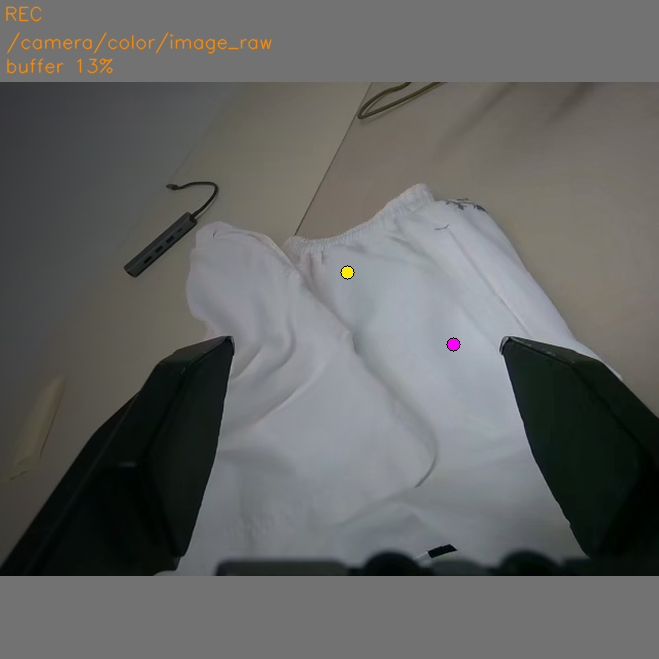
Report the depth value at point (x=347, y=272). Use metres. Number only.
0.299
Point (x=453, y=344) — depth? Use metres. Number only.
0.216
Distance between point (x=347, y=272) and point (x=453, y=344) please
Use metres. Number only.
0.111
